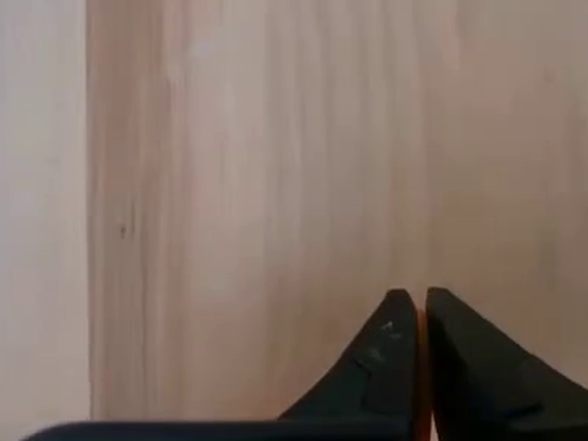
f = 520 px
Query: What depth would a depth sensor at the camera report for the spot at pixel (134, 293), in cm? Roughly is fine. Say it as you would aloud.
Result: thirteen centimetres
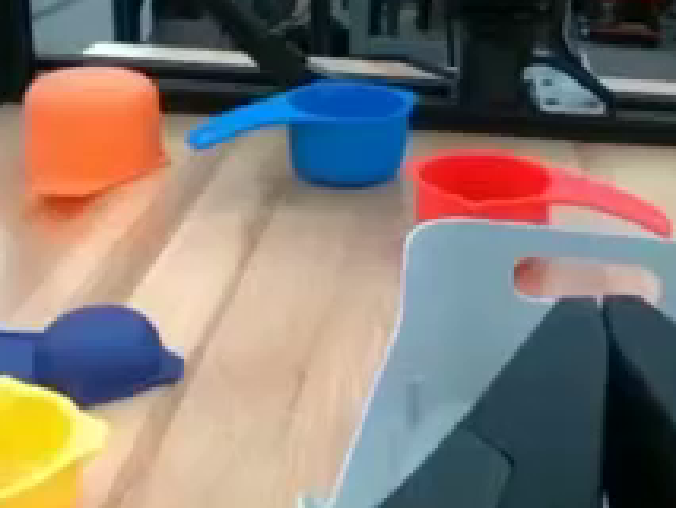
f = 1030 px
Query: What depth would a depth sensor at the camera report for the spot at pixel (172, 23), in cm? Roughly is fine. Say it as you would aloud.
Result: two hundred eighty-two centimetres
